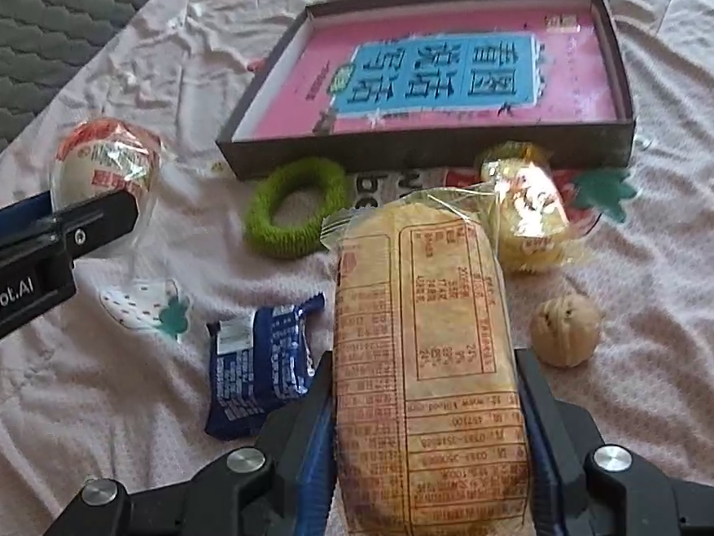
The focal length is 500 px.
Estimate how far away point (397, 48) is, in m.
0.452
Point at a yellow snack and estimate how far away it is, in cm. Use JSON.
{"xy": [530, 212], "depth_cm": 26.3}
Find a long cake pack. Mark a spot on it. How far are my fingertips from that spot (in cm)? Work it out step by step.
Where the fingertips would meet: at (435, 373), depth ≈ 12.9 cm
Long cake pack: at (432, 366), depth ≈ 9.9 cm
Forward = object depth - fingertip depth = 9.9 - 12.9 = -3.0 cm
Right of the fingertips ≈ -0.1 cm
Down from the fingertips ≈ -1.0 cm
Total distance = √(forward² + right² + down²) = √((-3.0)² + (-0.1)² + (-1.0)²) = 3.2 cm
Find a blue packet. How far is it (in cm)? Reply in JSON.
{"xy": [260, 366], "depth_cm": 23.2}
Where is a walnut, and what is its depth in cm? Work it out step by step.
Pixel: (562, 331)
Opposite edges: (565, 295), (565, 369)
Apparent size = 369 - 295 = 74 px
True size ≈ 3.4 cm
Depth = focal length · true size / apparent size = 500 · 3.4 / 74 = 23.0 cm
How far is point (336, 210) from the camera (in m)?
0.314
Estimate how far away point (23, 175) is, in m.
0.430
